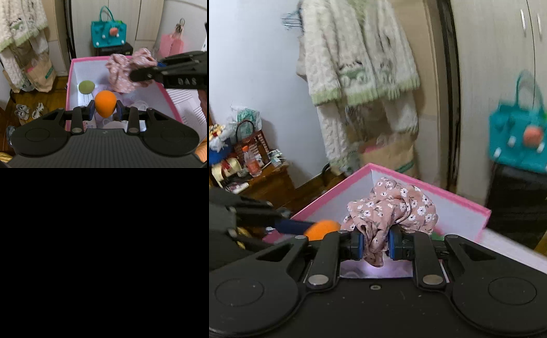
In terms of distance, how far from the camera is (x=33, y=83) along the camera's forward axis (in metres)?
0.756

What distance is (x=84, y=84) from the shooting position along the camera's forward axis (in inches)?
10.85

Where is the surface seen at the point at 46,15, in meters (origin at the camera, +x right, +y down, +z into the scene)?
(-0.579, -0.636, 0.673)

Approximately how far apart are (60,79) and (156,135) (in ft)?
4.352

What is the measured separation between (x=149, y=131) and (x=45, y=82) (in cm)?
99.2

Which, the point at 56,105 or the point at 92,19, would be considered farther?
the point at 56,105

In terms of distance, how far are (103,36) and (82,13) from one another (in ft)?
1.006

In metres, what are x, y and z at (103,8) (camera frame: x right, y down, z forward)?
(-0.006, -0.651, 0.712)

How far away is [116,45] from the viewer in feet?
2.737

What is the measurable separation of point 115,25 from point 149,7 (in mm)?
554

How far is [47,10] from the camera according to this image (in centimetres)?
63.4

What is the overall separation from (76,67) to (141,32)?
1.032m

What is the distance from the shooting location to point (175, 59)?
13.2 cm

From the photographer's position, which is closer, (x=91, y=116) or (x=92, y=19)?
(x=91, y=116)

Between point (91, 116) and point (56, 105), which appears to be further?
point (56, 105)

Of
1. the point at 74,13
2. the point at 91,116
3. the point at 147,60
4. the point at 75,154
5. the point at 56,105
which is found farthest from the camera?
the point at 56,105

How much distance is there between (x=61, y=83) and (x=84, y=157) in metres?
1.259

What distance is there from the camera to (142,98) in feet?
0.904

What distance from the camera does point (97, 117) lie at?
22.8 cm

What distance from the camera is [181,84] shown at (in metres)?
0.077

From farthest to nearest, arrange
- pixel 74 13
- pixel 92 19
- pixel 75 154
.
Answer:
pixel 92 19
pixel 74 13
pixel 75 154

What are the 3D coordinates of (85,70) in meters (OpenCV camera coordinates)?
(-0.054, -0.026, 0.274)

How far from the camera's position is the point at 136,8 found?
29.77 inches
